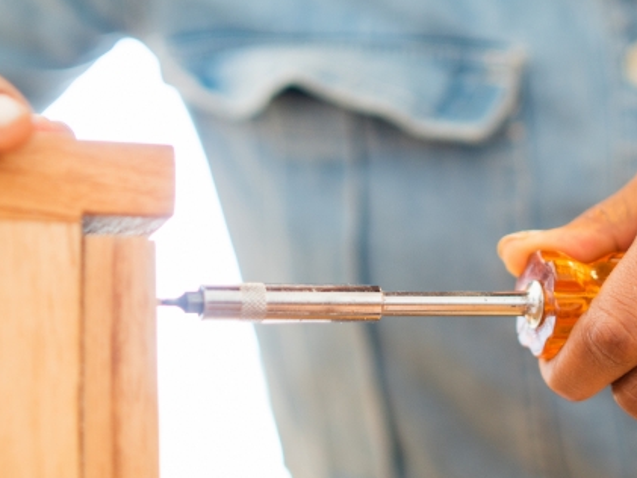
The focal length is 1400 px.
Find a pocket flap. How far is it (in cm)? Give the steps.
Location: (353, 77)
Edge pixels: (161, 59), (516, 88)
Size in the image = √((516 − 161)² + (88 − 59)²) = 356 px
Actual size ≈ 13.9 cm
Depth = focal length × actual size ÷ size in the image = 1400 × 13.9 ÷ 356 = 54.7 cm
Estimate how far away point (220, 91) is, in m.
0.561
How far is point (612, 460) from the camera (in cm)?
52.7
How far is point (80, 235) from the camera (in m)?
0.293
